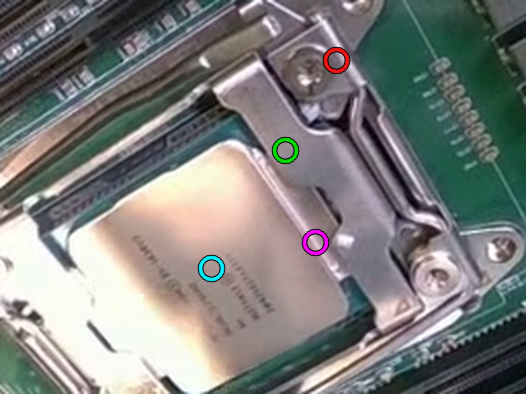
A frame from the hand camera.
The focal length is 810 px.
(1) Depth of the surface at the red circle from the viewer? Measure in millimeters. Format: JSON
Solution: {"result_mm": 133}
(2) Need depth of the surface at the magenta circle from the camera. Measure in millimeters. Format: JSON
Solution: {"result_mm": 143}
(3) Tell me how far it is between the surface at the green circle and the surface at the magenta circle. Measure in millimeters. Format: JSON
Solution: {"result_mm": 18}
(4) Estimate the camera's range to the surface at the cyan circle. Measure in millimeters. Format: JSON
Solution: {"result_mm": 144}
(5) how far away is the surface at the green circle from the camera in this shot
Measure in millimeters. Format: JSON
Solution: {"result_mm": 136}
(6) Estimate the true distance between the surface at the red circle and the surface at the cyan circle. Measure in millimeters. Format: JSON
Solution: {"result_mm": 43}
